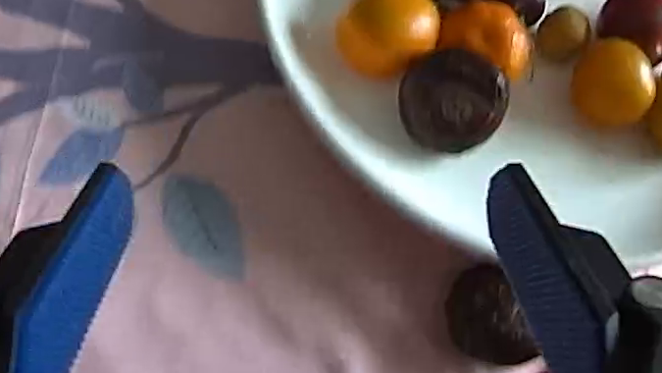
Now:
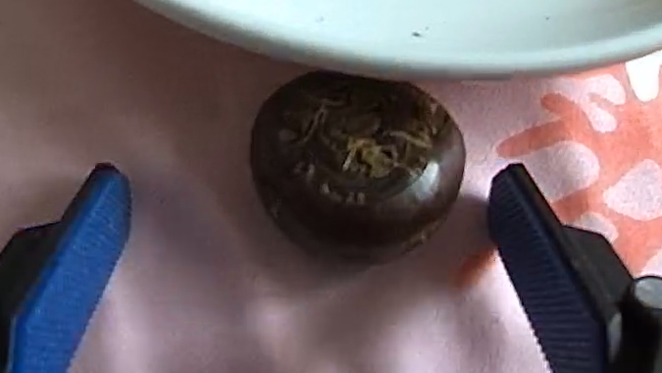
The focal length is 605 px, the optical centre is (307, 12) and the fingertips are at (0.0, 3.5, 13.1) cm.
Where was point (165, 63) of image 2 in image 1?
[392, 247]
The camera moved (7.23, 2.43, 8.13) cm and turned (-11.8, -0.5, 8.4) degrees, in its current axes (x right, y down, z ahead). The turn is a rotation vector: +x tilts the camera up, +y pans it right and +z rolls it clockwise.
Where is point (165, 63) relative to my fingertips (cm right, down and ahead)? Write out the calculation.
Match in image 1: (392, 247)
Lens distortion: significant, but it mostly cancels in the depth
With the camera's turn undone = (392, 247) rotated by (11.8, 0.5, -8.4) degrees = (416, 99)
Shift in x = 416 - 165 = 251 px
Pixels from centre = 416 - 307 = 109 px
Depth = (focal length · move right - pixels from centre · move ahead) / shift = (605 · 7.23 - 109 · 8.13) / 251 = (4374.15 - 886.17) / 251 = 3487.98 / 251 = 13.9 cm
Right of the camera = (x - centre x) · depth / focal length = (165 - 307) · 13.9 / 605 = -3.3 cm
Down from the camera = (y - centre y) · depth / focal length = (63 - 12) · 13.9 / 605 = 1.2 cm
Offset = (right, down, depth) - fingertips = (-3.3, 1.2, 13.9) - (0.0, 3.5, 13.1) = (-3.3, -2.3, 0.8) cm
Between the fingers? no
